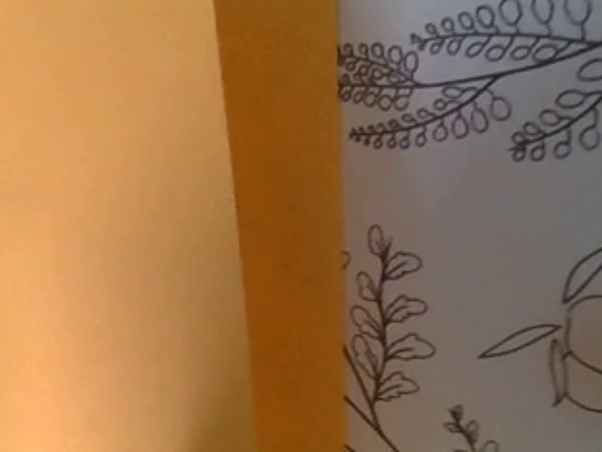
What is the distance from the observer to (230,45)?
0.095 m

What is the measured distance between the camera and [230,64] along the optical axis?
0.096 meters

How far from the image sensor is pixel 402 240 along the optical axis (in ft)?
0.301

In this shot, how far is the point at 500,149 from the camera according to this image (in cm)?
8.5

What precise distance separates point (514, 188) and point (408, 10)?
23 millimetres

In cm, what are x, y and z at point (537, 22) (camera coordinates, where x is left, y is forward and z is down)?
(-2.4, 8.0, -2.1)

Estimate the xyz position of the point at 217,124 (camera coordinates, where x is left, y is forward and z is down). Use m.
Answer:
(0.009, 0.079, -0.011)

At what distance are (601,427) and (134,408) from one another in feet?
0.175

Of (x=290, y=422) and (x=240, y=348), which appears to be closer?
(x=240, y=348)

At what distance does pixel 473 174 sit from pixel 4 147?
2.16 inches

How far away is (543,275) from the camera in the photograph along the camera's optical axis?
86mm

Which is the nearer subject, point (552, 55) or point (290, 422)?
point (552, 55)

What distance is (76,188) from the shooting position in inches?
3.40

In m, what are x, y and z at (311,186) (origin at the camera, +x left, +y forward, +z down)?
(-0.001, 0.095, -0.005)

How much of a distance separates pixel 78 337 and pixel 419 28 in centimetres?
5.4

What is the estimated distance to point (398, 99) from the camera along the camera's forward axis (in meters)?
0.088

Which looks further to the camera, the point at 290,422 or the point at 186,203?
the point at 290,422

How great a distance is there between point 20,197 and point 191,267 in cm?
2.4

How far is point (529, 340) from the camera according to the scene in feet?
0.288

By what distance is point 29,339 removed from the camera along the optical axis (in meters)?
0.093

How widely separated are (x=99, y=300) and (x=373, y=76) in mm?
42
